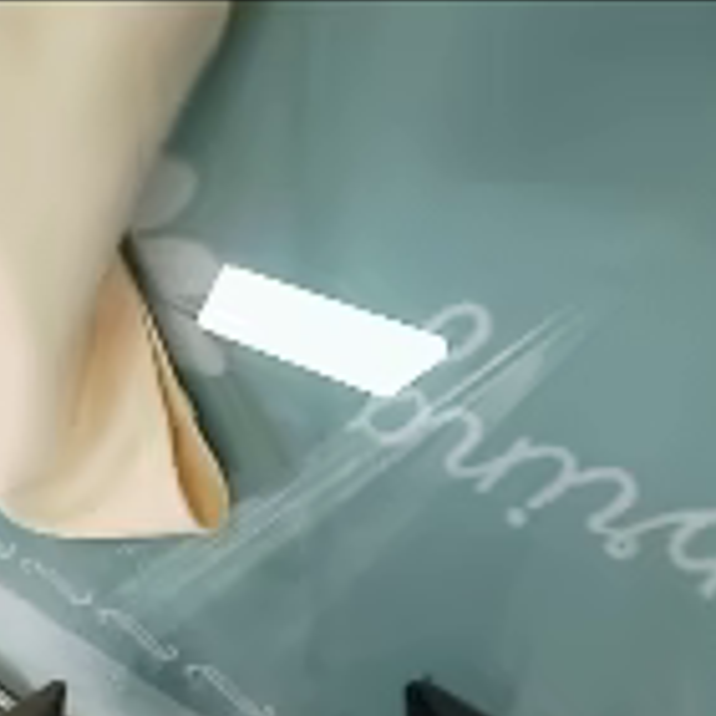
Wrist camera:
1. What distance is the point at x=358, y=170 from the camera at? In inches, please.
about 8.1 in
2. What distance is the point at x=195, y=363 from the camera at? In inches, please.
about 10.4 in
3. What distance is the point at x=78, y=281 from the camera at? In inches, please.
about 9.9 in
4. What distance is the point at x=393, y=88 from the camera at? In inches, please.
about 7.6 in
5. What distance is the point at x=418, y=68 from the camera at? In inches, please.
about 7.5 in
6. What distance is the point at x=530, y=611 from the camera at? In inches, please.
about 9.2 in
